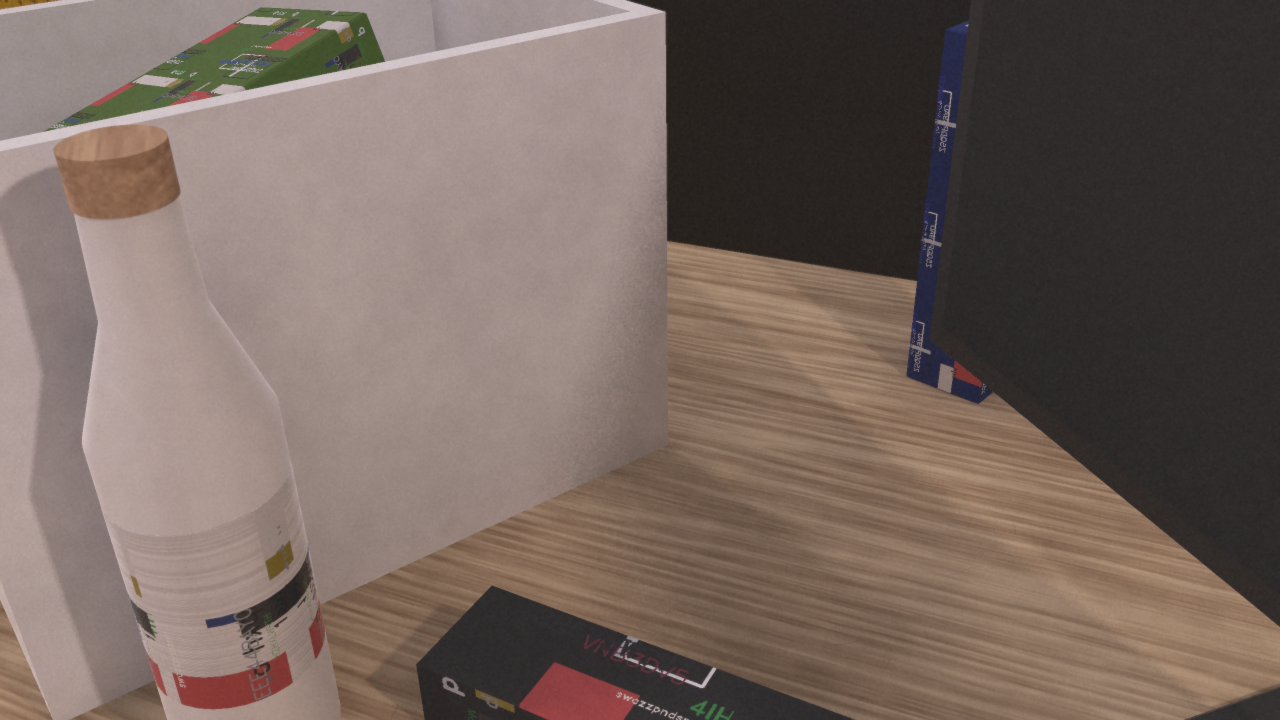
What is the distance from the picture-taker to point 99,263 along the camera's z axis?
1.087 ft

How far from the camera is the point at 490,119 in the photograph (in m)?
0.459

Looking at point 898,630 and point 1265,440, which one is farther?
point 898,630

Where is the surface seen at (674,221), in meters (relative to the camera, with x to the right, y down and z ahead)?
(0.034, -0.136, 1.144)

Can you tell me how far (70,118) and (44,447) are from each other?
142mm

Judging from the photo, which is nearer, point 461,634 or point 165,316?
point 165,316

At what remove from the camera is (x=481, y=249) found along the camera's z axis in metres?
0.480

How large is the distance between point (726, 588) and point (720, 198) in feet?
2.158

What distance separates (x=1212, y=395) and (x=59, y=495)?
1.289 feet

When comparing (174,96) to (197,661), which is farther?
(174,96)

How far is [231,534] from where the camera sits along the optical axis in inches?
14.45

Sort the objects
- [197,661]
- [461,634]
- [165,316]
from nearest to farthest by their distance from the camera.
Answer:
1. [165,316]
2. [197,661]
3. [461,634]

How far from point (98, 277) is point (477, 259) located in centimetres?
17.2

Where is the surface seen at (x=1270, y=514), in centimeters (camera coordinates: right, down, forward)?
(19.8, 4.8, 36.6)

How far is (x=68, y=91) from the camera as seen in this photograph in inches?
21.11

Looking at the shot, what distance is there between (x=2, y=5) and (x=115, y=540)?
2.115 ft

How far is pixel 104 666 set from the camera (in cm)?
44.8

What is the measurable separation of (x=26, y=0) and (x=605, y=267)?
60.0 centimetres

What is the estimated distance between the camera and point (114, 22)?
1.761 feet

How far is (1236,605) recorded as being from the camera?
1.610ft

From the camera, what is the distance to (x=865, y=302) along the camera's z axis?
28.93 inches

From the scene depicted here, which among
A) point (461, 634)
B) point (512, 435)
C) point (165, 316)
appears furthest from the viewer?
point (512, 435)

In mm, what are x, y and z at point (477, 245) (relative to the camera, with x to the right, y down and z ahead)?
(-67, -47, 478)
